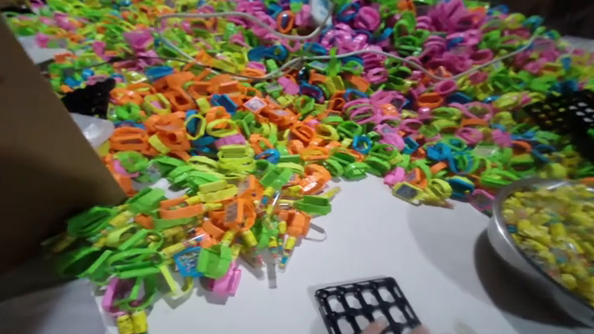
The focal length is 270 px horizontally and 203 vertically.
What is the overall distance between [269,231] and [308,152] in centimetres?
28.0

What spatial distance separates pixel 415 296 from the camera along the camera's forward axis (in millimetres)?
344

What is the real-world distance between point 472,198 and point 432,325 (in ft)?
1.181

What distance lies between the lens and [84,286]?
28.0 centimetres

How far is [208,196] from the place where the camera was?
37.0cm

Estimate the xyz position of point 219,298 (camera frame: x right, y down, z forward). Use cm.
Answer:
(-9.7, 21.6, 29.7)

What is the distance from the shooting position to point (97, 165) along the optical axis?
1.072ft

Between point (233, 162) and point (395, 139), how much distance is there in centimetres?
36.0

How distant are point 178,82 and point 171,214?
391 mm

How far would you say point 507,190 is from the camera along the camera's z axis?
0.483 metres

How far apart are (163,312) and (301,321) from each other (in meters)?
0.169

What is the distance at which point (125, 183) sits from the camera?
1.367ft

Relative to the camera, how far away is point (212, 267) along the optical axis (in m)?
0.299

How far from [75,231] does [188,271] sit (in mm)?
163

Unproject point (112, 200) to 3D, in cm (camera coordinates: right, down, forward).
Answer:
(-26.4, 6.3, 37.0)

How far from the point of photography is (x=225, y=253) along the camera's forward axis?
31.0 cm

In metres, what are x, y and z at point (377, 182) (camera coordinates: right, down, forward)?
(0.164, 0.047, 0.575)

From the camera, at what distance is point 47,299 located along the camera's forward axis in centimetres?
26.6
